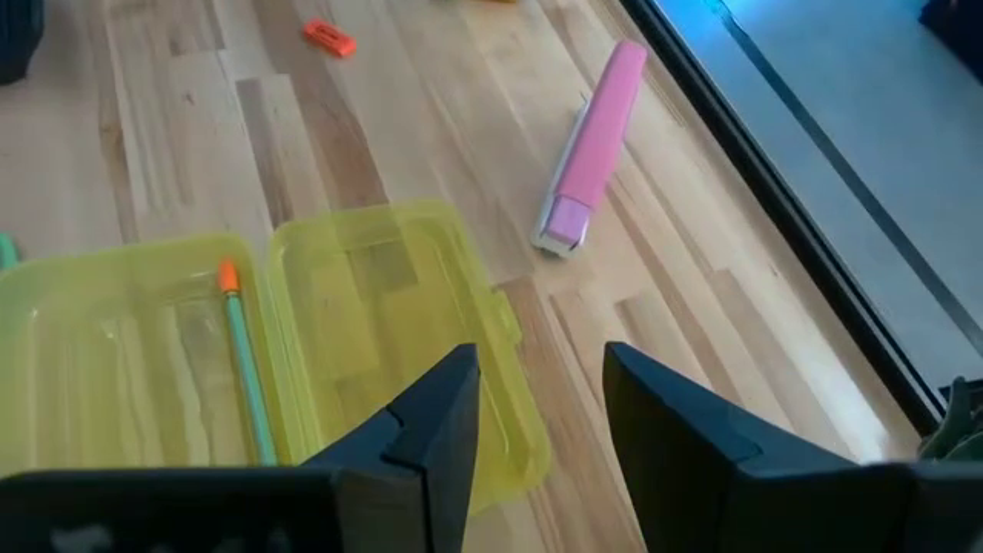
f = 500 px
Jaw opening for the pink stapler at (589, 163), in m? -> Approx. 0.038 m.
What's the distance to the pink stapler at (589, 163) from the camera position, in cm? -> Approx. 37.0 cm.
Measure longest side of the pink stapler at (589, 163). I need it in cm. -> Approx. 18.5 cm.
